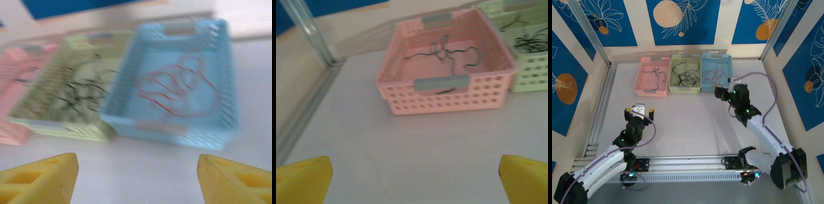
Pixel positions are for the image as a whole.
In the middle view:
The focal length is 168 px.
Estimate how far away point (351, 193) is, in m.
0.229
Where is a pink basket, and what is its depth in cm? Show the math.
Position in the image: (446, 99)
Endpoints: (382, 65), (513, 56)
Size in pixels = √((513 − 382)² + (65 − 56)²) = 131 px
Physical size ≈ 21.1 cm
Distance from the camera = focal length × physical size / size in pixels = 168 × 21.1 / 131 = 27.1 cm
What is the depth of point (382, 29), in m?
0.544
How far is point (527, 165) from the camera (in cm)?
7.5
